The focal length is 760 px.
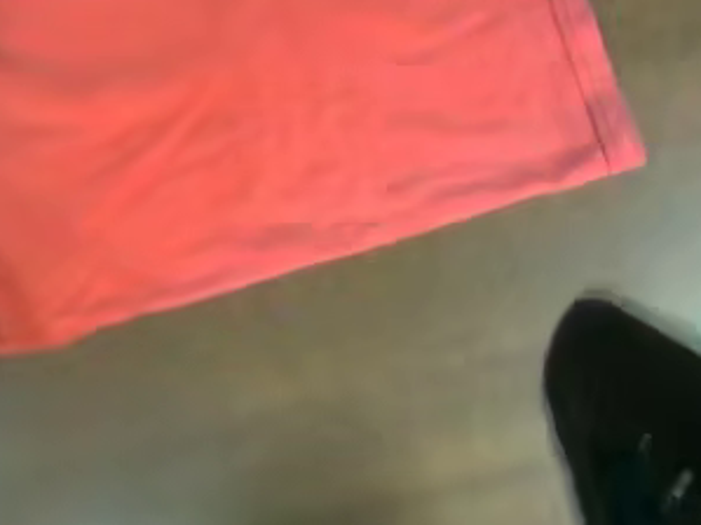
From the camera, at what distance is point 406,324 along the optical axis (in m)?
0.440

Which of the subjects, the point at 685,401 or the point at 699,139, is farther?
the point at 699,139

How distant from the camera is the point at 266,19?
1.415 feet

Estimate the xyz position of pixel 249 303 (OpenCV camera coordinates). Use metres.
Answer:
(-0.060, 0.024, 0.448)

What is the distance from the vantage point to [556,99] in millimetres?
419

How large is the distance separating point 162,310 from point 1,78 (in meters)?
0.182

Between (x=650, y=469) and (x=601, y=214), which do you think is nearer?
(x=650, y=469)

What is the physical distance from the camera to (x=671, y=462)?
0.284 ft

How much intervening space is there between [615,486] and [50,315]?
425 mm

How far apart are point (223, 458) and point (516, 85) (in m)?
0.272

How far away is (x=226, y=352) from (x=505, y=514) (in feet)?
0.584

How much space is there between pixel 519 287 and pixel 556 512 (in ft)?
0.402

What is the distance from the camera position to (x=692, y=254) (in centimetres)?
42.1

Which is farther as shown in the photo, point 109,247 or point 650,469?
point 109,247

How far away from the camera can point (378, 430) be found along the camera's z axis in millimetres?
448

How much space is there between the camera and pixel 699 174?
16.39 inches

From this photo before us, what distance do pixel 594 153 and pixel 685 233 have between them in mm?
61

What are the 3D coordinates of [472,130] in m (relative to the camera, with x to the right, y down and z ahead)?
(0.065, -0.073, 0.425)

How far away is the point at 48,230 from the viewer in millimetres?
456

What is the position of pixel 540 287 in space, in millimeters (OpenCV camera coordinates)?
(100, 12, 430)

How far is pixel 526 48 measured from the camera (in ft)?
1.368
